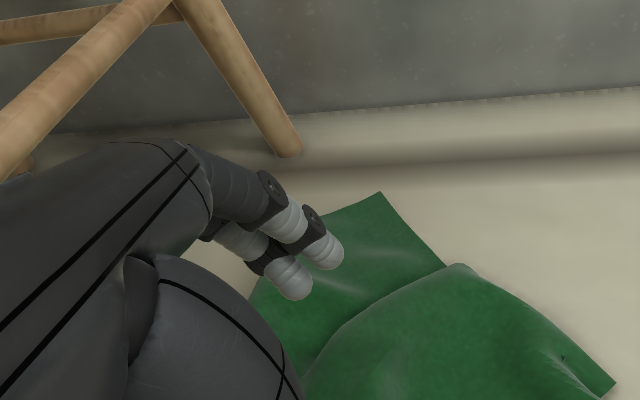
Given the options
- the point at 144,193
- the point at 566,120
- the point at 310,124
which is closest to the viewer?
the point at 144,193

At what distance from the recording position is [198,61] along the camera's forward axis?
1.750 ft

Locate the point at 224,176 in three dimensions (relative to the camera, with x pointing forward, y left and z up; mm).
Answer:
(129, 23, 6)

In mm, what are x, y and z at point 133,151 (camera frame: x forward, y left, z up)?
(99, 35, 9)

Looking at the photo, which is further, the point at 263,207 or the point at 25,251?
the point at 263,207

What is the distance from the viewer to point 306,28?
0.49 metres

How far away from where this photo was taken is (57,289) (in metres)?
0.06

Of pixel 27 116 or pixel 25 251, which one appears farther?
pixel 27 116

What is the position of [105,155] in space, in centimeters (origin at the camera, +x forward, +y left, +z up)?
(9.6, 3.8, 0.8)

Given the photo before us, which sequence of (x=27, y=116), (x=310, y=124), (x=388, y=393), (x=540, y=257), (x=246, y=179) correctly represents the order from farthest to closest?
(x=310, y=124) → (x=540, y=257) → (x=388, y=393) → (x=27, y=116) → (x=246, y=179)

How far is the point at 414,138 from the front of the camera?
484 mm

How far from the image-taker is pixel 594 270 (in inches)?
13.33

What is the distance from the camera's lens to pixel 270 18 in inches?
19.34

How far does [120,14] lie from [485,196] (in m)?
0.28

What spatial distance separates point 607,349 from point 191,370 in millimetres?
292

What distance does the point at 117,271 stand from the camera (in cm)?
7.2

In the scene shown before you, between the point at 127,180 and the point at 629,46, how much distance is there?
1.605ft

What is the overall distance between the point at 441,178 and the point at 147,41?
0.32m

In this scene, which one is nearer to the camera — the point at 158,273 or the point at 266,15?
the point at 158,273

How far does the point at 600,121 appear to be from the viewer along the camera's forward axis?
1.479ft

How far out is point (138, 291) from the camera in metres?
0.07

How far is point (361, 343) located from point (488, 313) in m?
0.08

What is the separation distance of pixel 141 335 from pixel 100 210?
1.9 centimetres
